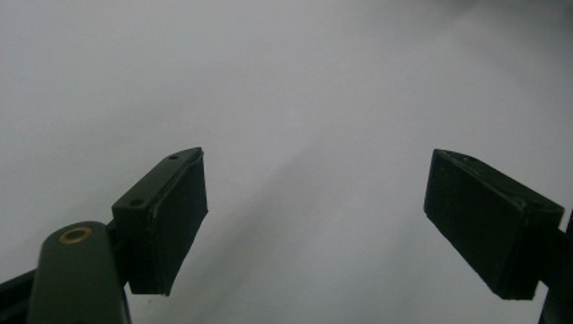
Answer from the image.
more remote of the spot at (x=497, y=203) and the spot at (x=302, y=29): The spot at (x=302, y=29).
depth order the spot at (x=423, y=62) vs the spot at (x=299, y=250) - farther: The spot at (x=423, y=62).
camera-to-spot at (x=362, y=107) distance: 20.3 cm.
